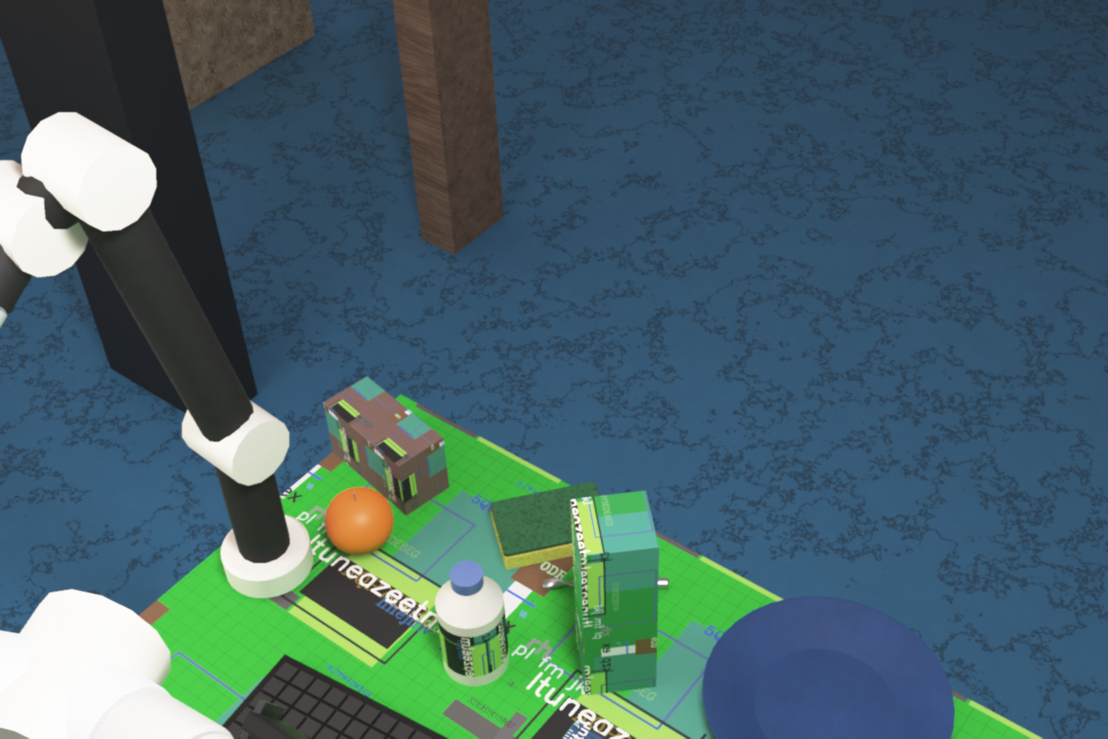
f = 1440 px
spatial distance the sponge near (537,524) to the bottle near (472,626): 0.19 metres.
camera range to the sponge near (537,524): 1.46 metres.
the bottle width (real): 0.06 metres.
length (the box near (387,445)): 0.15 metres.
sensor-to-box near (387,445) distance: 1.48 metres.
